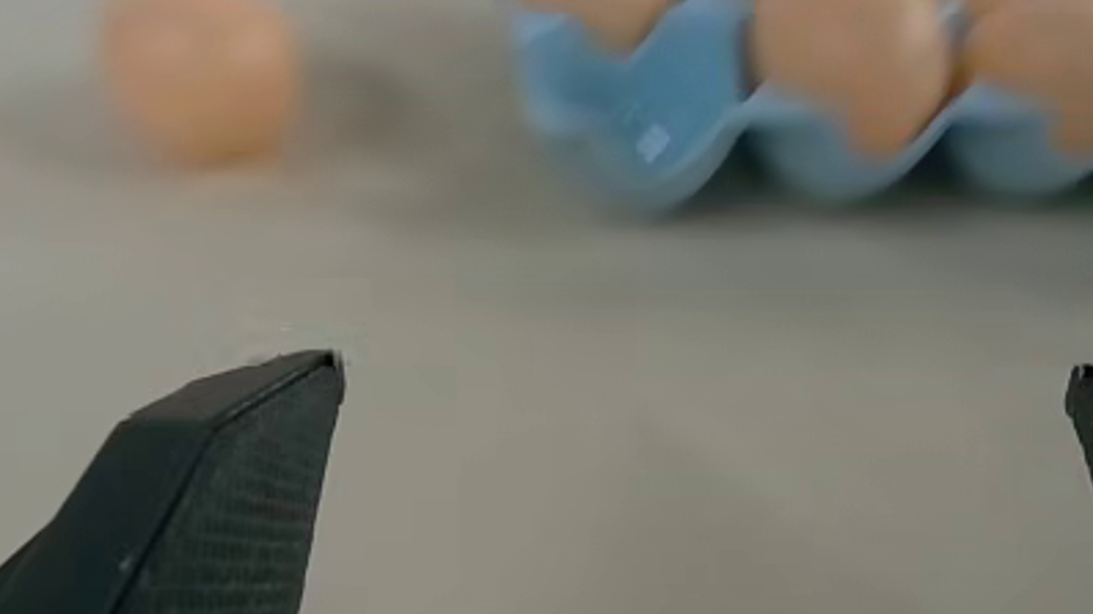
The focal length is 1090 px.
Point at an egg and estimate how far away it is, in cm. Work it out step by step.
Location: (199, 70)
Opposite edges: (100, 68), (301, 68)
Apparent size = 301 - 100 = 201 px
Actual size ≈ 4.2 cm
Distance from the camera = focal length * actual size / apparent size = 1090 * 4.2 / 201 = 22.8 cm
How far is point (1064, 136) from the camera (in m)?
0.227
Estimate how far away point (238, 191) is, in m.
0.230
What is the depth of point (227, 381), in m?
0.089
